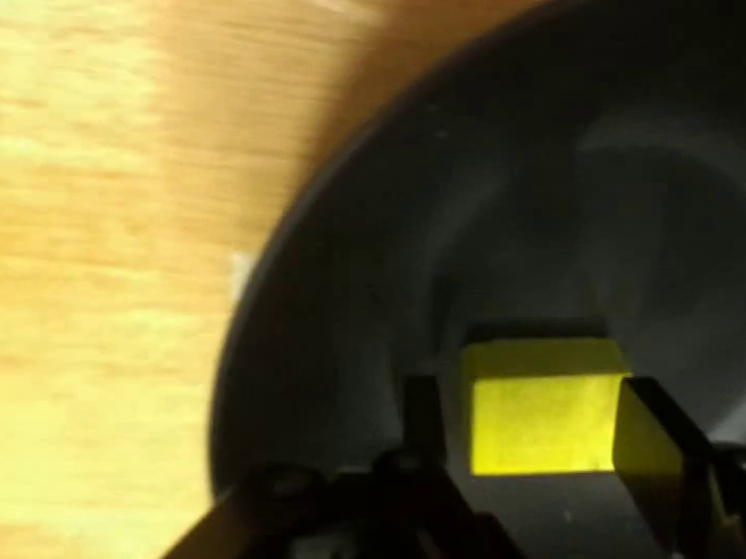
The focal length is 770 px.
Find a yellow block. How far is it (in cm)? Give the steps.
Position in the image: (541, 381)
Endpoints: (544, 339), (550, 472)
Size in pixels = √((550 − 544)² + (472 − 339)²) = 133 px
True size ≈ 3.1 cm
Distance = focal length × true size ÷ size in pixels = 770 × 3.1 ÷ 133 = 17.9 cm
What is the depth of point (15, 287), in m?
0.18
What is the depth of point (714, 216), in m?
0.17
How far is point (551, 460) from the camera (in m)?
0.18
